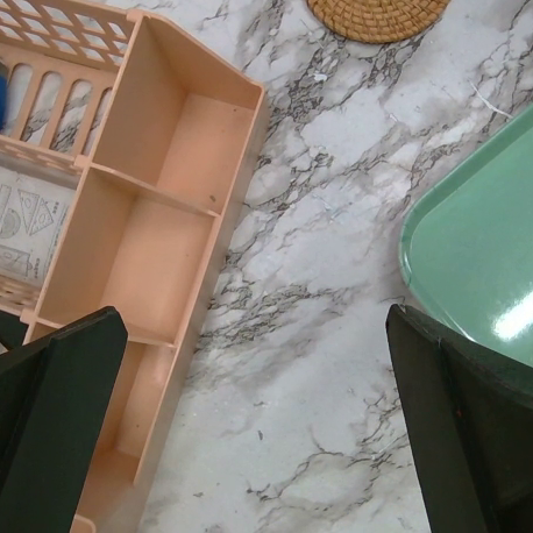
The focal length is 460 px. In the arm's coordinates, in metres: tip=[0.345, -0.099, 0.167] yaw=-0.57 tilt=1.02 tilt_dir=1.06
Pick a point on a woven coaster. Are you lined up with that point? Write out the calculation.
Woven coaster: at (367, 8)
Going straight down, the gripper lands at: (284, 321)
Offset right in the image ~ 0.058 m
Offset up in the image ~ 0.211 m
Image right, in the arm's axes = (cos(yaw), sin(yaw)) = (cos(-0.57), sin(-0.57)) = (0.842, -0.540)
Image up, in the arm's axes = (-sin(yaw), cos(yaw)) = (0.540, 0.842)
Move = offset right * image right + offset up * image up = 0.058 * (0.842, -0.540) + 0.211 * (0.540, 0.842) = (0.163, 0.146) m
Target = tip + move = (0.345, -0.099) + (0.163, 0.146) = (0.508, 0.047) m
Distance to move = sqrt(0.163**2 + 0.146**2) = 0.219 m
Lined up (within 0.02 m)? 0.219 >= 0.02, so no
